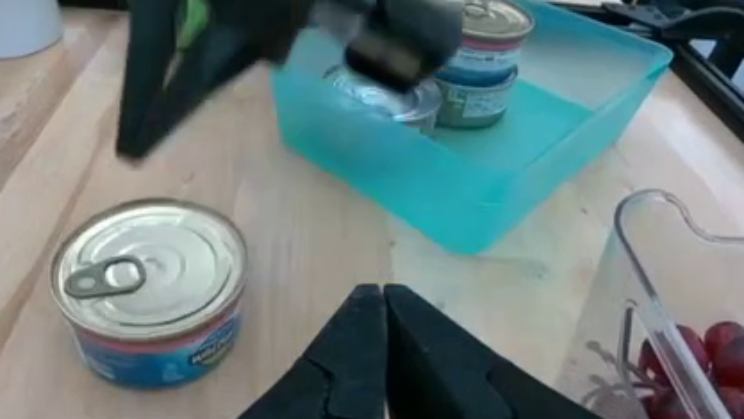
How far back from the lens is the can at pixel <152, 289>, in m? 0.234
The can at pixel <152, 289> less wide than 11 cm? Yep
